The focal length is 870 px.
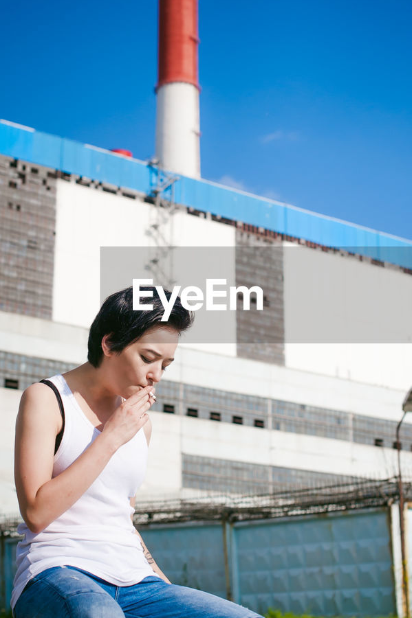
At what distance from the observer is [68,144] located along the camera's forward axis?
112ft

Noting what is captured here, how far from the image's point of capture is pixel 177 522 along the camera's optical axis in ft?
60.2

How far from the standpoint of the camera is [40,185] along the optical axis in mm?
32803

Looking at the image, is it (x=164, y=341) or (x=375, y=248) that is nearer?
(x=164, y=341)

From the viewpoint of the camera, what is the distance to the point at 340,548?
1591 centimetres

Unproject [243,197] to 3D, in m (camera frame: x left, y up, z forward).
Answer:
(-1.62, 4.89, 38.19)

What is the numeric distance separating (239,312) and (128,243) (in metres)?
5.42

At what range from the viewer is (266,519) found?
1688 cm

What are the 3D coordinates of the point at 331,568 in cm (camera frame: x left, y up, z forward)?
(-229, -472, 1601)

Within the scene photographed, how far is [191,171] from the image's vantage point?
37.7m

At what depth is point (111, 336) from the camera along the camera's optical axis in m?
2.58

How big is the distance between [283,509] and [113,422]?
629 inches

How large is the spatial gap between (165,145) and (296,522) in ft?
80.2

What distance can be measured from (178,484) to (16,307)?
867 centimetres

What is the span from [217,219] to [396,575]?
23.8 metres

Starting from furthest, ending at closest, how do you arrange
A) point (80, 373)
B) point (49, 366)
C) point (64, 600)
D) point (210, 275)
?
1. point (210, 275)
2. point (49, 366)
3. point (80, 373)
4. point (64, 600)

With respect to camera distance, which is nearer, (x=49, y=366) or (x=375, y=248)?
(x=49, y=366)

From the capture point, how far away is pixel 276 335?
3672 cm

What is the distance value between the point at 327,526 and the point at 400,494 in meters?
1.96

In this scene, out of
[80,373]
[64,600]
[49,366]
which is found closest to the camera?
[64,600]

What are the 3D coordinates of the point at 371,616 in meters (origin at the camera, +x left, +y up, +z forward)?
(-2.89, -5.38, 15.42)

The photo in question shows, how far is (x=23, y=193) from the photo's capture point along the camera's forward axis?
32.3 meters

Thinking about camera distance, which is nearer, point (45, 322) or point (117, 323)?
point (117, 323)
